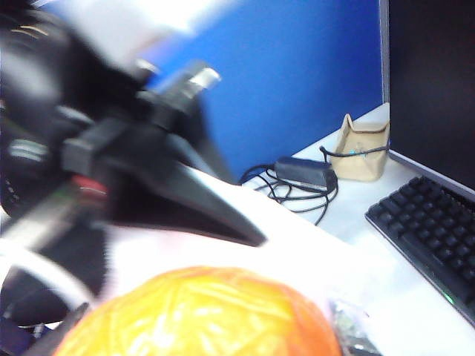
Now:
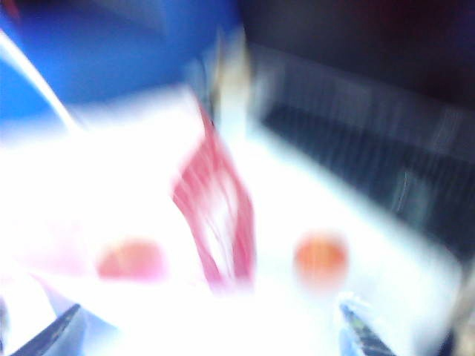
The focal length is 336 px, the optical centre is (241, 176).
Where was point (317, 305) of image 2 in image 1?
out of view
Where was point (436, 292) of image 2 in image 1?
out of view
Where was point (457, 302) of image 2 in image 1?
out of view
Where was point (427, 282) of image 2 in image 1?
out of view
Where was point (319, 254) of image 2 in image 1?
out of view
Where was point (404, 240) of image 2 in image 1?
out of view
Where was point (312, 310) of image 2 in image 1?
out of view
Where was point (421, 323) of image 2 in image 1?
out of view
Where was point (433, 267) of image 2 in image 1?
out of view
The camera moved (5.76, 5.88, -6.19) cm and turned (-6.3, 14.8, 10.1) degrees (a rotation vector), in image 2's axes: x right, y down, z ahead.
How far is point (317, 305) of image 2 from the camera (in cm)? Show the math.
In image 1: out of view, so can't triangulate
Estimated depth: about 46.3 cm
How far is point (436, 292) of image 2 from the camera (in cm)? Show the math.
In image 1: out of view, so can't triangulate
Estimated depth: about 43.1 cm
